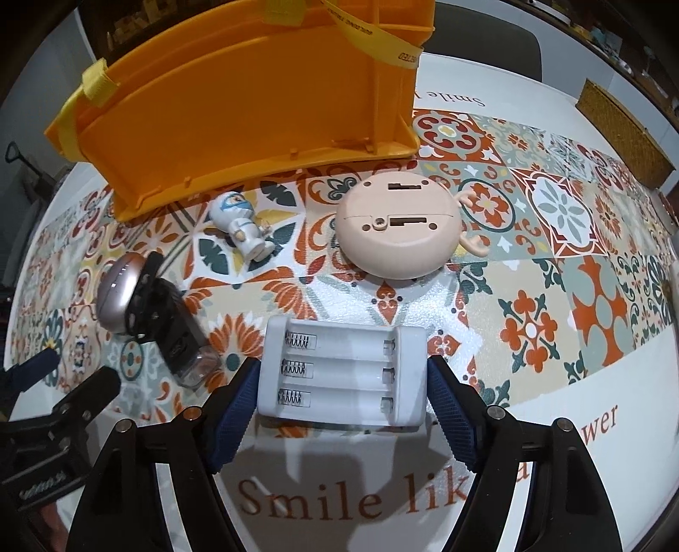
Query: Which has the larger distance to the camera, point [281, 235] or point [448, 254]? Reply in plain English.
Result: My answer is point [281, 235].
Query: Which has the larger distance to the camera, point [168, 137] or point [296, 170]? Reply in plain English.
Result: My answer is point [296, 170].
Query: Can you estimate how far point [281, 235] is from point [448, 254]? Reply in plain English.
Result: 107 millimetres
Query: how far away is point [183, 283] from the camera in this shot
Reply in plain English.
Result: It's roughly 162 millimetres from the lens.
Query: Straight-line distance, point [296, 170] to point [490, 248]? Reply in plain English.
Result: roughly 161 millimetres
